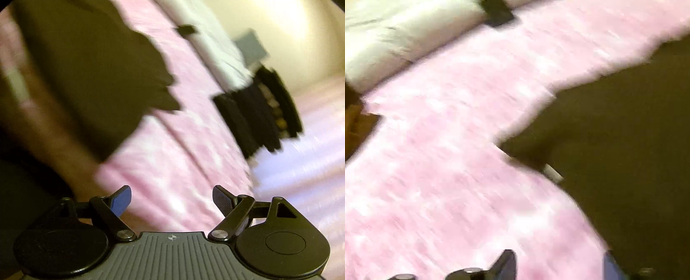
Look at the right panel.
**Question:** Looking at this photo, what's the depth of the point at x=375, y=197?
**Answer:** It's 40.4 centimetres away.

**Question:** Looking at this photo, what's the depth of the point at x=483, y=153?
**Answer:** It's 39.9 centimetres away.

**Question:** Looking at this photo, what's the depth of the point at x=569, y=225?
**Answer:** It's 27.6 centimetres away.

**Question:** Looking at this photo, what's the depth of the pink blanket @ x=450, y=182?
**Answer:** It's 36.9 centimetres away.

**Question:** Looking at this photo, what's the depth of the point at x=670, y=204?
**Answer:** It's 23.5 centimetres away.

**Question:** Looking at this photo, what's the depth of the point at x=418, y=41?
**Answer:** It's 82.2 centimetres away.

